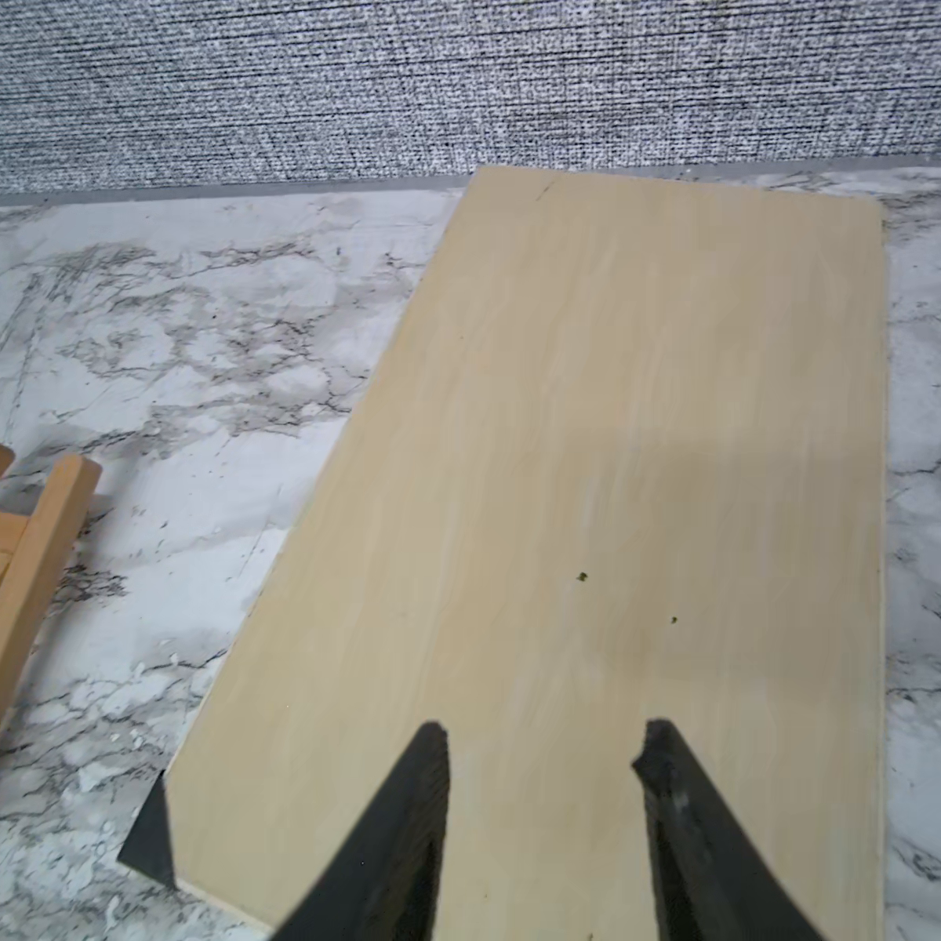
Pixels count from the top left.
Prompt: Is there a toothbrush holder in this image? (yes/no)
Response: No.

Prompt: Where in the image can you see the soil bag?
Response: Not in this picture.

